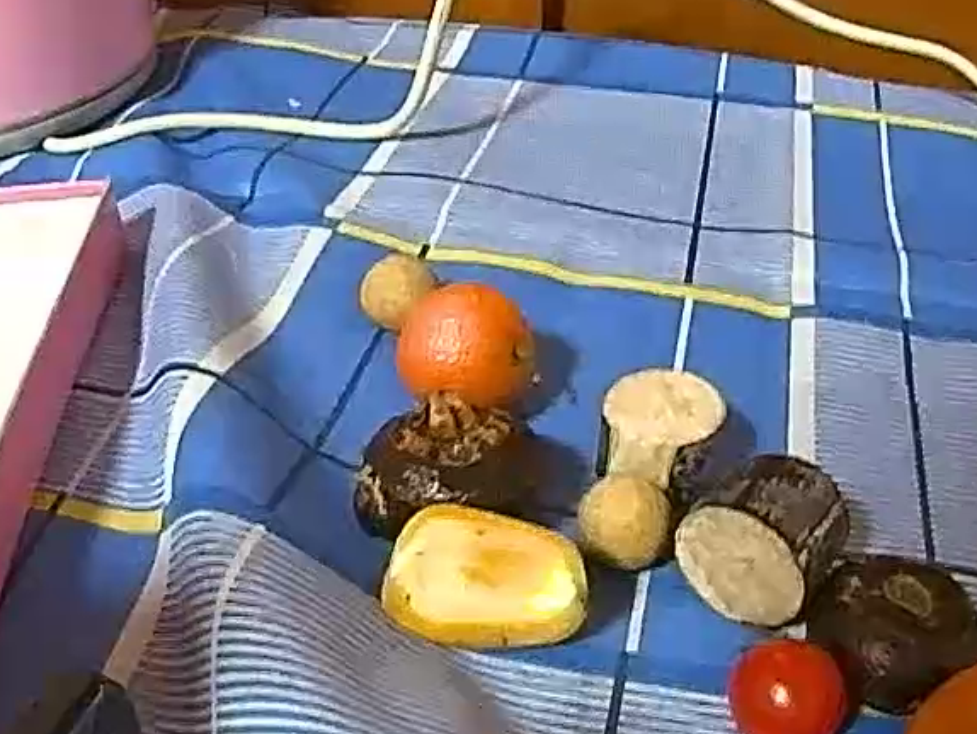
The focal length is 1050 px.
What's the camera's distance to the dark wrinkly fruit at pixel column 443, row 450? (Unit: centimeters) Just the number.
25.5

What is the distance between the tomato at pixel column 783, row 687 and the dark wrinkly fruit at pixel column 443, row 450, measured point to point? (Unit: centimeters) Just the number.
10.0

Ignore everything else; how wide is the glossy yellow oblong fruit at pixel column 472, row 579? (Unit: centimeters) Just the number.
3.1

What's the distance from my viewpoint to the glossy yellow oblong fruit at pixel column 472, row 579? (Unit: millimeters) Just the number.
228

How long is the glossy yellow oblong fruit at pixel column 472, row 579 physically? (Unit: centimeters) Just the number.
4.5

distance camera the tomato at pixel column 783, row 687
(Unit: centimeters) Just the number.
21.4

